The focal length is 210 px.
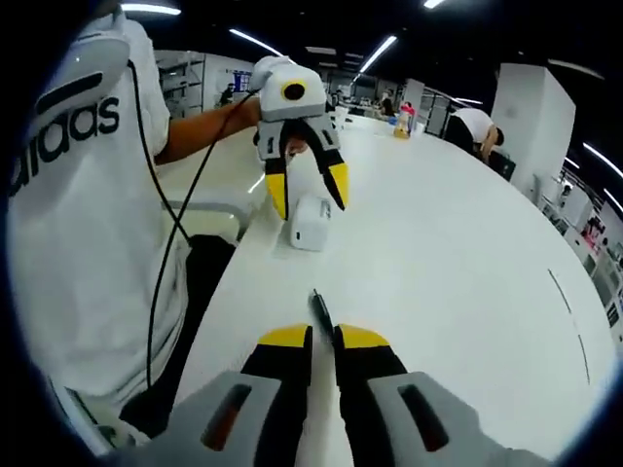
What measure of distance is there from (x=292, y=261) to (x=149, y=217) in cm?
24.8

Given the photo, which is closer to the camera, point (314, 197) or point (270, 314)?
point (270, 314)

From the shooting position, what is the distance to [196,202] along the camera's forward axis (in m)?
0.387

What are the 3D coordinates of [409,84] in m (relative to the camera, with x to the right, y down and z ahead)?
(2.743, -4.879, 4.734)

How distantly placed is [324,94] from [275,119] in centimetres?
6.6

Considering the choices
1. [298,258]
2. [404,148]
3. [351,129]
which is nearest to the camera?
[298,258]

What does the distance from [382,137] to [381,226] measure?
26.88 inches

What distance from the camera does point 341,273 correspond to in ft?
0.610

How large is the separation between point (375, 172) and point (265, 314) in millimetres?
359

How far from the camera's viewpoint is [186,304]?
252mm

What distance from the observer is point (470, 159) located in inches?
41.33

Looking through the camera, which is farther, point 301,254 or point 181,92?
point 181,92

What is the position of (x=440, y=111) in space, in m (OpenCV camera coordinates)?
(3.835, -4.123, 4.947)

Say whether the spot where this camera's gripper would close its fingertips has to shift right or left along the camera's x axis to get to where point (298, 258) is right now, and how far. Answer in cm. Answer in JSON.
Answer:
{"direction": "left", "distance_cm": 3.5}

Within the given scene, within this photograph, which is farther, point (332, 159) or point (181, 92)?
point (181, 92)

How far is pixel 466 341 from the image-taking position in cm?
13.6

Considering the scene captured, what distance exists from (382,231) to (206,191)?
391 mm

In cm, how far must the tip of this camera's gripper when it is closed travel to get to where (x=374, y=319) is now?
4.0

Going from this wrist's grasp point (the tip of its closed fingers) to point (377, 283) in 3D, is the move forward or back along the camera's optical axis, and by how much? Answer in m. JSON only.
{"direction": "forward", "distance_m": 0.055}

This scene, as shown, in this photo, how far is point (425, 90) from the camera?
15.512 ft

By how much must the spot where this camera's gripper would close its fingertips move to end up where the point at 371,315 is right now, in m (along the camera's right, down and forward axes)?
(0.028, 0.008, 0.027)

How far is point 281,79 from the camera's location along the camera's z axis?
17.2 cm

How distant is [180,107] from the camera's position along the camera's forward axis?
336.6cm

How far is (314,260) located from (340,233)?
0.172 ft

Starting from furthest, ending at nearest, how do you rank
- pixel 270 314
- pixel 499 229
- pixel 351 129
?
pixel 351 129, pixel 499 229, pixel 270 314

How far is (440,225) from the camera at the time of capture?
281mm

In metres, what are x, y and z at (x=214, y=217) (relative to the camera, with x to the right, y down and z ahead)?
(-0.230, -0.043, 0.392)
